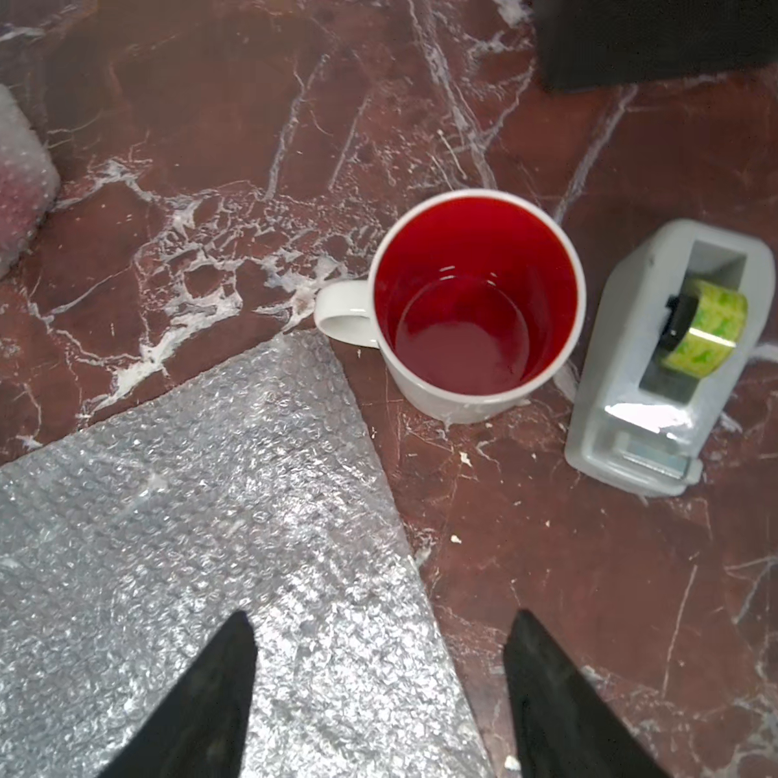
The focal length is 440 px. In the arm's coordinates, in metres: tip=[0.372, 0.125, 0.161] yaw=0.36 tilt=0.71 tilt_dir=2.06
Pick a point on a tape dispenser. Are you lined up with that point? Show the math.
Tape dispenser: at (660, 364)
Going straight down, the gripper lands at: (410, 552)
Offset right in the image: about 0.119 m
Offset up in the image: about 0.083 m
Image right, in the arm's axes = (cos(yaw), sin(yaw)) = (cos(0.36), sin(0.36)) = (0.936, 0.352)
Image up, in the arm's axes = (-sin(yaw), cos(yaw)) = (-0.352, 0.936)
Move = offset right * image right + offset up * image up = 0.119 * (0.936, 0.352) + 0.083 * (-0.352, 0.936) = (0.082, 0.120) m
Target = tip + move = (0.372, 0.125) + (0.082, 0.120) = (0.454, 0.245) m
Distance to move = sqrt(0.082^2 + 0.120^2) = 0.145 m
Lined up (within 0.02 m)? 0.145 >= 0.02, so no
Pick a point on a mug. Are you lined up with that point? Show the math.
Mug: at (479, 297)
Going straight down, the gripper lands at: (410, 552)
Offset right in the image: about 0.042 m
Offset up in the image: about 0.131 m
Image right, in the arm's axes = (cos(yaw), sin(yaw)) = (cos(0.36), sin(0.36)) = (0.936, 0.352)
Image up, in the arm's axes = (-sin(yaw), cos(yaw)) = (-0.352, 0.936)
Move = offset right * image right + offset up * image up = 0.042 * (0.936, 0.352) + 0.131 * (-0.352, 0.936) = (-0.007, 0.137) m
Target = tip + move = (0.372, 0.125) + (-0.007, 0.137) = (0.365, 0.262) m
Distance to move = sqrt((-0.007)^2 + 0.137^2) = 0.137 m
Lined up (within 0.02 m)? 0.137 >= 0.02, so no
